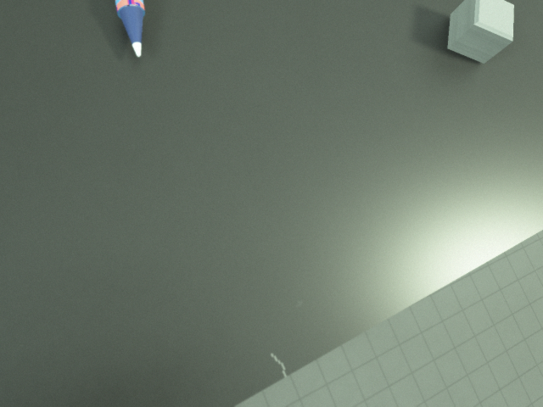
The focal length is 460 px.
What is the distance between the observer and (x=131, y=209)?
169mm

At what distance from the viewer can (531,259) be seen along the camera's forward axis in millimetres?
217

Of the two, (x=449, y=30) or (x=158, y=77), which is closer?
(x=158, y=77)

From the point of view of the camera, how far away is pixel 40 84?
17.2 centimetres

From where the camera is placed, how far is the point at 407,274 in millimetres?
195

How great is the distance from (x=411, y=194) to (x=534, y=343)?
85 millimetres

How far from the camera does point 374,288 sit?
0.620 feet

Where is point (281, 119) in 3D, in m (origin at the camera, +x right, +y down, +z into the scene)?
(0.004, -0.036, 0.198)

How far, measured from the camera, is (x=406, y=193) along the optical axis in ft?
0.677

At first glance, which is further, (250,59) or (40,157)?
(250,59)

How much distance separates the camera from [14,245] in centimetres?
15.4

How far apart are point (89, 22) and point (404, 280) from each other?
0.165 metres

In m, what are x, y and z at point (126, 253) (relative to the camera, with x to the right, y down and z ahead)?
(-0.051, 0.018, 0.164)

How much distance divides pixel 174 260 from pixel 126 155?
0.043 metres

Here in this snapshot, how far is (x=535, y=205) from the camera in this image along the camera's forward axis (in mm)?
227

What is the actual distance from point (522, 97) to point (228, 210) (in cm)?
17.3
